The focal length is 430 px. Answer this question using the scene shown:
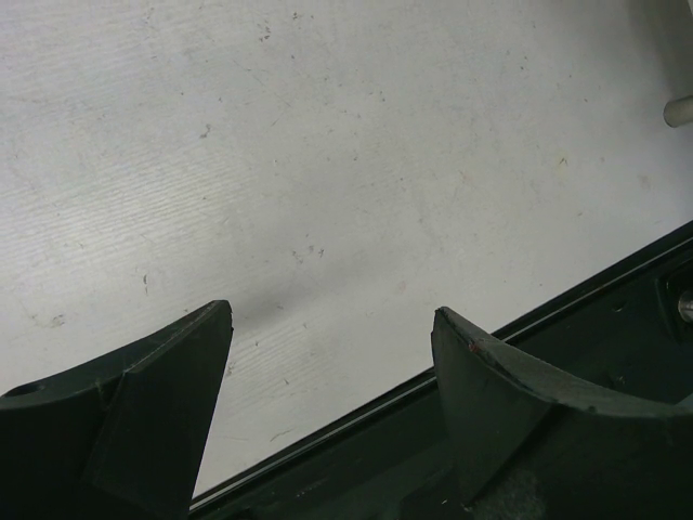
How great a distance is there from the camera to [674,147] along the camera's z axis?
407 millimetres

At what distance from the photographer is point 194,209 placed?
0.271 m

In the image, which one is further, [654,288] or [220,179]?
[654,288]

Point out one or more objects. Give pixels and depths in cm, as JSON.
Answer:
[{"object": "table", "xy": [332, 314], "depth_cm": 30.1}]

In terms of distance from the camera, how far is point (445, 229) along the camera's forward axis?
32.9 cm

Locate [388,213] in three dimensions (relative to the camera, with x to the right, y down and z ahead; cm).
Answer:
(3.2, -3.7, 31.3)

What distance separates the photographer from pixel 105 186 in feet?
0.836

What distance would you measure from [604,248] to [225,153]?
1.096 feet

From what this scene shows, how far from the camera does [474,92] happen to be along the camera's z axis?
33.6 cm

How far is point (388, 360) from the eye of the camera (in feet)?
1.033

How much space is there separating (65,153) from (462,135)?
0.273 m

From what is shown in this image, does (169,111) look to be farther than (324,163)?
No

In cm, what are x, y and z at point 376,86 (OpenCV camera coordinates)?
(2.3, -13.0, 31.0)

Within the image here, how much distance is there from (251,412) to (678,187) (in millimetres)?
442

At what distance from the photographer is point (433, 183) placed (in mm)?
325

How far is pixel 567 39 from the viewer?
0.365 m

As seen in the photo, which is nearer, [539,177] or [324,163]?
[324,163]

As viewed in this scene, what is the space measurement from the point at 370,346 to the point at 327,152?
14.2cm
